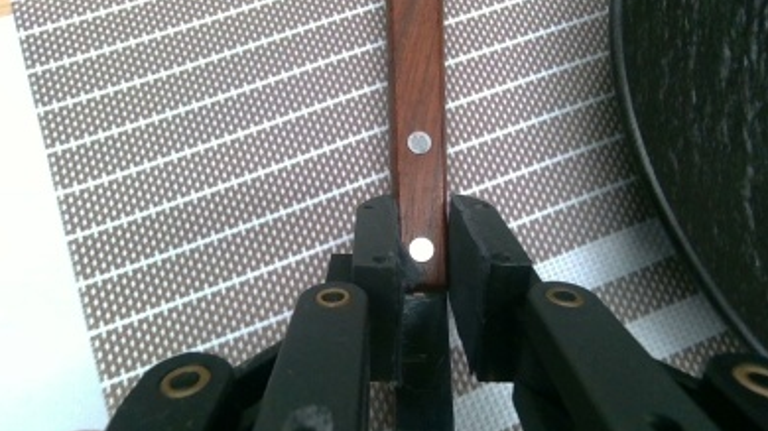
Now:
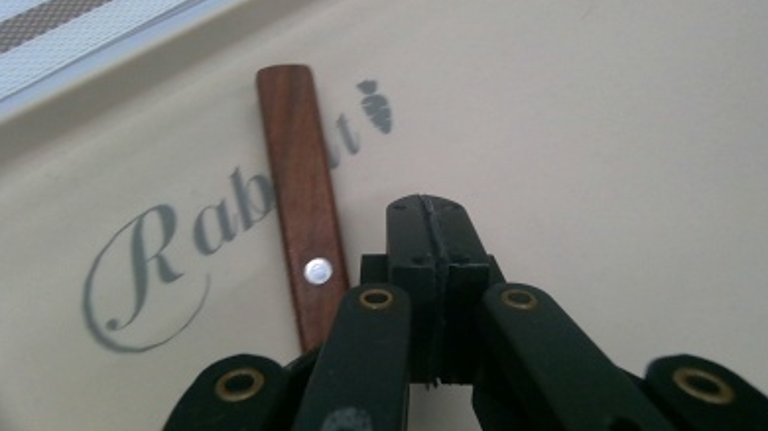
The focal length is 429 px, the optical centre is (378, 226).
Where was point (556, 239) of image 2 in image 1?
out of view
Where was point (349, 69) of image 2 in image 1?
out of view
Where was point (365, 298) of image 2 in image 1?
on the gripper
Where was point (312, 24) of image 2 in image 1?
out of view
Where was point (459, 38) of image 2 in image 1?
out of view
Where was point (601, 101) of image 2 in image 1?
out of view
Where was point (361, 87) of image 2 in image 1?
out of view
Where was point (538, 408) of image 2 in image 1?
on the gripper
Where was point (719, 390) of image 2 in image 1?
on the gripper
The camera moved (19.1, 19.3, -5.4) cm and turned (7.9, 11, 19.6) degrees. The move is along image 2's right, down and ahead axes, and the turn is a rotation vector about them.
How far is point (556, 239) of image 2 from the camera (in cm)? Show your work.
In image 1: out of view, so can't triangulate
Estimated depth ≈ 12.3 cm
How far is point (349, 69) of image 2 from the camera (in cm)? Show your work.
In image 1: out of view, so can't triangulate
Estimated depth ≈ 13.6 cm
